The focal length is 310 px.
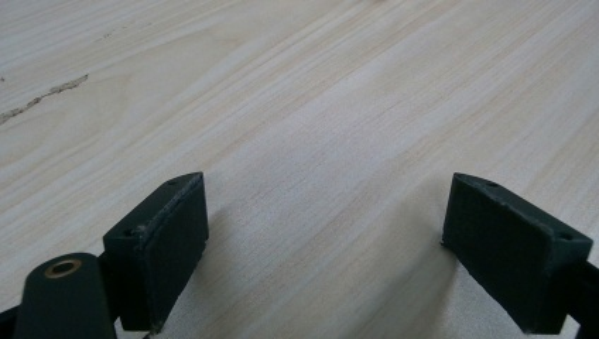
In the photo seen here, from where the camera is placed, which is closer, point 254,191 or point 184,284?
point 184,284

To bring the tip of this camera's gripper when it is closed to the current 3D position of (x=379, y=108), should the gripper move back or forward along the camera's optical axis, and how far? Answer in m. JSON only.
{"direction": "forward", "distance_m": 0.021}

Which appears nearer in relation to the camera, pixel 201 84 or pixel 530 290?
pixel 530 290

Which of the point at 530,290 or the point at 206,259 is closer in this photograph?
the point at 530,290

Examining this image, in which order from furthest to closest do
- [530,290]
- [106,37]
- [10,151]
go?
1. [106,37]
2. [10,151]
3. [530,290]

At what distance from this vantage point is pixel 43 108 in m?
0.134

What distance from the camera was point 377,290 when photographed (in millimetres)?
102

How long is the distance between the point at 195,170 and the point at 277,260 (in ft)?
0.158

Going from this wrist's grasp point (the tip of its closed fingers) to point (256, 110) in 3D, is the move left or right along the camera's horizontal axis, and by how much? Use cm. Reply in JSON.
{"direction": "left", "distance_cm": 2.8}

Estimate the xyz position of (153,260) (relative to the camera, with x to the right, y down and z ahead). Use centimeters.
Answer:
(-2.9, 1.8, 6.1)

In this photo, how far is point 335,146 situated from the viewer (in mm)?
126

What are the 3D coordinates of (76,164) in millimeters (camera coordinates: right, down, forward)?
(-89, -2, 122)

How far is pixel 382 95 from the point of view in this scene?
137mm

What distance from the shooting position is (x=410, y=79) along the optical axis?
0.142 meters

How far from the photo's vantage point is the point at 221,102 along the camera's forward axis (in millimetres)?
136

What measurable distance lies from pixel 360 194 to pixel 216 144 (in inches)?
2.41

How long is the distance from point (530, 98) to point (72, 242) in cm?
19.6

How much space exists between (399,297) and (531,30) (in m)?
0.153

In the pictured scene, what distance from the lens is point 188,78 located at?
14.2 centimetres

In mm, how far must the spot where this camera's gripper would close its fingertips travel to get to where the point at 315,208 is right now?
8

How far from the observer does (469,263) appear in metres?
0.084

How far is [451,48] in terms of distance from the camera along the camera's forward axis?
0.150 metres

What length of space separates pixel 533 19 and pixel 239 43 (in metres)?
0.154

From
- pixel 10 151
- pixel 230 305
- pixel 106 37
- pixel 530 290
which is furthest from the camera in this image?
pixel 106 37

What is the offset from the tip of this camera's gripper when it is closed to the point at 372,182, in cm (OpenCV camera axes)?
(1.8, -0.2, 0.5)

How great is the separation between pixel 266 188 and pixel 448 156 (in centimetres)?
7.4

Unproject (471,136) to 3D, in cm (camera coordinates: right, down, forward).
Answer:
(7.2, -1.4, 12.8)
